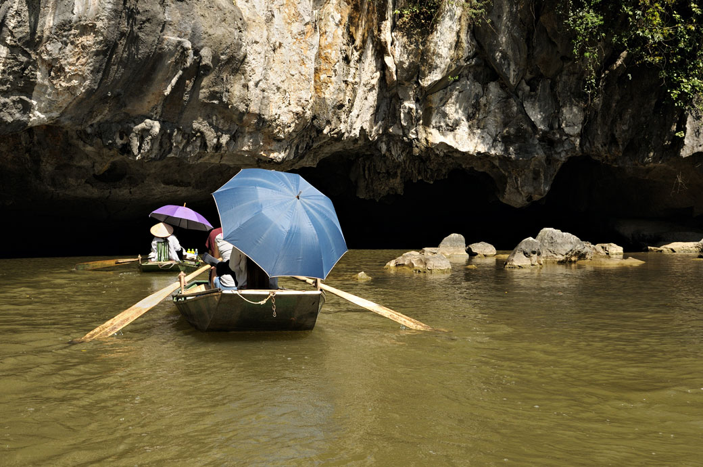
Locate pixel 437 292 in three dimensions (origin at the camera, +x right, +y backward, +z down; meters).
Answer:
(1.58, -10.73, 1.10)

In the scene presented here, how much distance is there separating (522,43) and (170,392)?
1527 cm

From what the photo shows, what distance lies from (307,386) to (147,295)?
5825 mm

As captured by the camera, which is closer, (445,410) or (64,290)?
(445,410)

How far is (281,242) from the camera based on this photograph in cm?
631

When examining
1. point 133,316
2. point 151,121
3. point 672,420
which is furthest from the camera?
point 151,121

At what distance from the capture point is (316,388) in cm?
511

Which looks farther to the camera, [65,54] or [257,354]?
[65,54]

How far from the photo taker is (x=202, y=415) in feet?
14.3

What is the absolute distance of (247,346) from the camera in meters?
6.55

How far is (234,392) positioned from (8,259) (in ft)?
45.8

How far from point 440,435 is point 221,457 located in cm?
150

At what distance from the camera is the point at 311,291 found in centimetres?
674

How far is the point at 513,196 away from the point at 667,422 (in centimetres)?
1573

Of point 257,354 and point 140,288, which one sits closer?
point 257,354

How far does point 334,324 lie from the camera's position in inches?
310

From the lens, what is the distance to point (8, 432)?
396cm

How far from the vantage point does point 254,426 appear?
4180mm

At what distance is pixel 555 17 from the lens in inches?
645

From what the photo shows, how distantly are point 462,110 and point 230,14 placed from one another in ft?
25.5

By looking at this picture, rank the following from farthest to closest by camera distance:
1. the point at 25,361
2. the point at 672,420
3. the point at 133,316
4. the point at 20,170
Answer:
1. the point at 20,170
2. the point at 133,316
3. the point at 25,361
4. the point at 672,420

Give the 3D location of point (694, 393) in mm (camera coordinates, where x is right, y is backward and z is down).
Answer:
(2940, -4969, 1373)

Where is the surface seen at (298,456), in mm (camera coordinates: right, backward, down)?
(-337, -3686, 1418)
